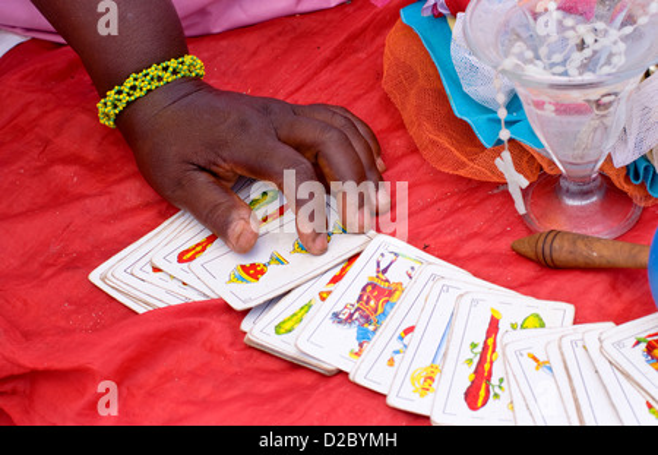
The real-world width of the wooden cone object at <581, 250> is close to 1.6 cm.
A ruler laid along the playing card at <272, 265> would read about 9.3 cm.
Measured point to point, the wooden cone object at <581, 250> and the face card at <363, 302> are 11.4 cm apart.
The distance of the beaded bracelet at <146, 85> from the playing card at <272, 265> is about 14.5 cm.
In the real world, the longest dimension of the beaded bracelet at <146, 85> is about 6.7 cm.
